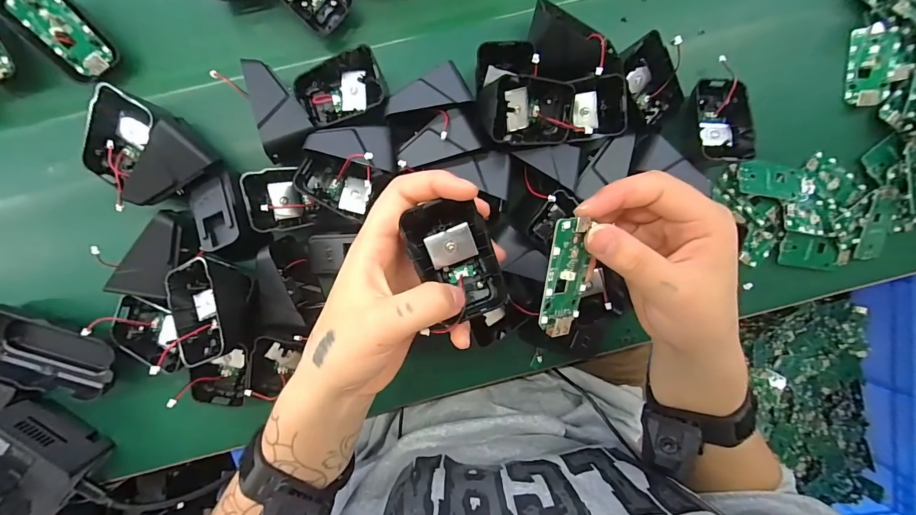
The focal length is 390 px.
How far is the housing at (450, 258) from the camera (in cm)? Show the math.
Endpoints: (433, 200), (470, 320)
Real size ≈ 7.3 cm
Size in the image = √((470 − 433)² + (320 − 200)²) = 126 px
Depth = focal length × real size / size in the image = 390 × 7.3 / 126 = 22.6 cm
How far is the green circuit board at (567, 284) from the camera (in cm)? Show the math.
Endpoints: (578, 216), (558, 337)
Real size ≈ 6.4 cm
Size in the image = √((578 − 558)² + (337 − 216)²) = 123 px
Depth = focal length × real size / size in the image = 390 × 6.4 / 123 = 20.3 cm
